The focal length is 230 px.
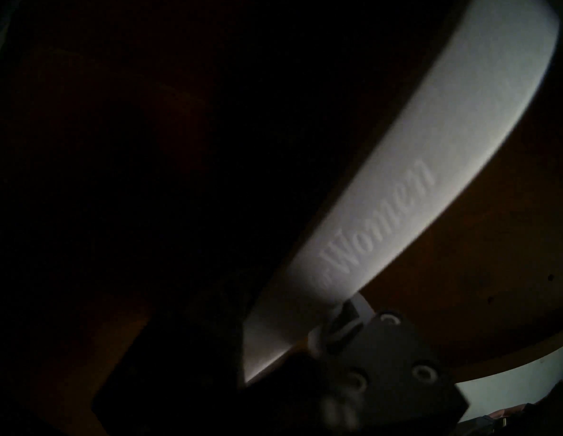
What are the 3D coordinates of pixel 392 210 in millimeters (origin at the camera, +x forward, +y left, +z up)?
(62, -30, 2)

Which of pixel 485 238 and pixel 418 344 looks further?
pixel 485 238

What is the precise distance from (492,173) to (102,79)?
304mm

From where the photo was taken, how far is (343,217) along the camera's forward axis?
65mm

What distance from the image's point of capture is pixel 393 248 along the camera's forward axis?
68mm

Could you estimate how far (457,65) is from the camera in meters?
0.041

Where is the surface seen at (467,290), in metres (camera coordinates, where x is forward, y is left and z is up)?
(0.195, -0.174, -0.069)

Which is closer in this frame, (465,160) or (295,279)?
(465,160)

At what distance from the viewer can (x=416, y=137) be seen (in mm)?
51

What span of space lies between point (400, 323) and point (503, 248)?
0.607ft

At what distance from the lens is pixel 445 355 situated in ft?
0.660

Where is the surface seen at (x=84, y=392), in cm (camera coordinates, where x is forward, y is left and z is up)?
(6.2, 7.0, -6.3)

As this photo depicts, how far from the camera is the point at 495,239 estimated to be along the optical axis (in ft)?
0.590

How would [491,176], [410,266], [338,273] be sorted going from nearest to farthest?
[338,273] → [491,176] → [410,266]

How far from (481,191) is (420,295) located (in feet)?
0.376

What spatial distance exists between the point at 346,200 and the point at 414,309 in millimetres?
221

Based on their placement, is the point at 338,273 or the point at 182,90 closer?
the point at 338,273

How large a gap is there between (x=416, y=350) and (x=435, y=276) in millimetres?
183

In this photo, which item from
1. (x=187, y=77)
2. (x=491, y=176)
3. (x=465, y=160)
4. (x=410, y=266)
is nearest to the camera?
(x=465, y=160)

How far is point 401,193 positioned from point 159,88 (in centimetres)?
15.9

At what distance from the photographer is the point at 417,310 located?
22.1cm

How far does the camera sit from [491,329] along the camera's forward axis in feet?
0.582

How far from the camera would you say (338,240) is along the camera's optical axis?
69 mm
